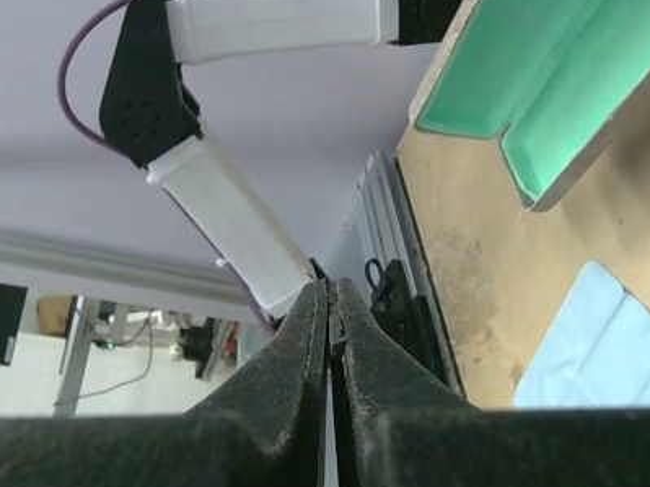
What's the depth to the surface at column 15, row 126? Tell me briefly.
In camera coordinates, the surface at column 15, row 126 has a depth of 31.8 in.
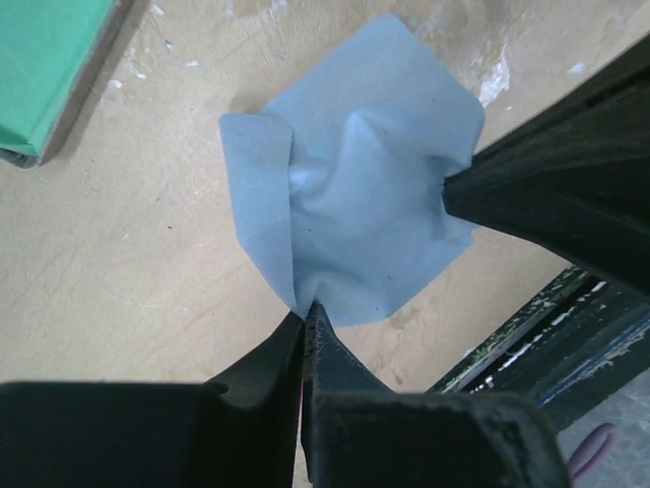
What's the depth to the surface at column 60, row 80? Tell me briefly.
In camera coordinates, the surface at column 60, row 80 has a depth of 7.3 in.
